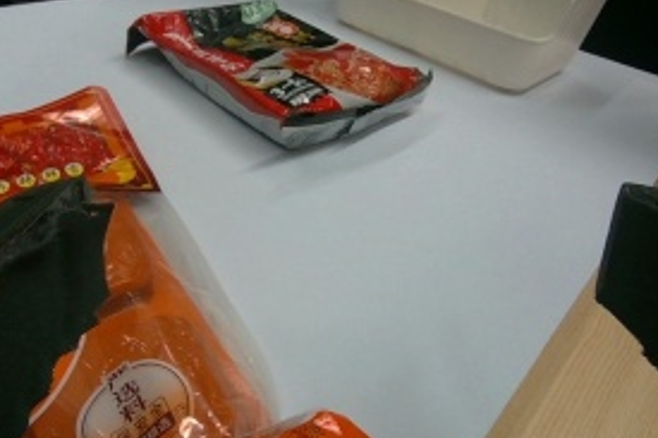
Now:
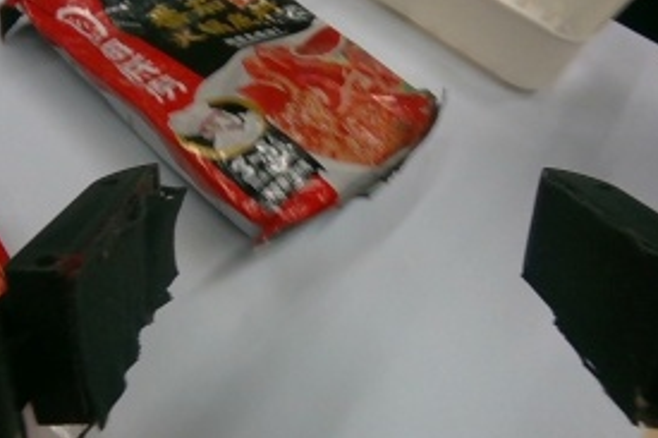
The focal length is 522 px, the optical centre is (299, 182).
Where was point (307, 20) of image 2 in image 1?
[332, 41]
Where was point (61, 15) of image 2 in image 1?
[165, 35]
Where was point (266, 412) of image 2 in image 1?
[289, 228]
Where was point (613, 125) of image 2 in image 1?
[592, 114]
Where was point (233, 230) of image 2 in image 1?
[273, 144]
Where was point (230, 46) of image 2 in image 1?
[275, 50]
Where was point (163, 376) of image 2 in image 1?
[220, 205]
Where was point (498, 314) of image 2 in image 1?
[473, 202]
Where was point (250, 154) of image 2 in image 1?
[282, 84]
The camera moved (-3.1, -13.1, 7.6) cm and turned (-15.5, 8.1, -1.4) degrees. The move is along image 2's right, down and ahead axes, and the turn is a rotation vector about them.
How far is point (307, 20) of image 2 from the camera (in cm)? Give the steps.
In image 1: (332, 41)
Lens distortion: small
Without the rotation = (332, 41) rotated by (15.5, -8.1, 1.4) degrees = (263, -127)
Shift in y = -127 − 20 = -147 px
Pixels from centre = -127 − 182 = -309 px
Depth = (focal length × move down − pixels from centre × move ahead) / shift = (522 × (-13.1) − (-309) × 7.6) / (-147) = (-6838.2 − (-2348.4)) / (-147) = -4489.8 / (-147) = 30.5 cm
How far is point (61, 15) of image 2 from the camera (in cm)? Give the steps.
In image 1: (165, 35)
Lens distortion: small
Without the rotation = (165, 35) rotated by (15.5, -8.1, 1.4) degrees = (65, -153)
Shift in y = -153 − 15 = -168 px
Pixels from centre = -153 − 182 = -335 px
Depth = (focal length × move down − pixels from centre × move ahead) / shift = (522 × (-13.1) − (-335) × 7.6) / (-168) = (-6838.2 − (-2546)) / (-168) = -4292.2 / (-168) = 25.5 cm
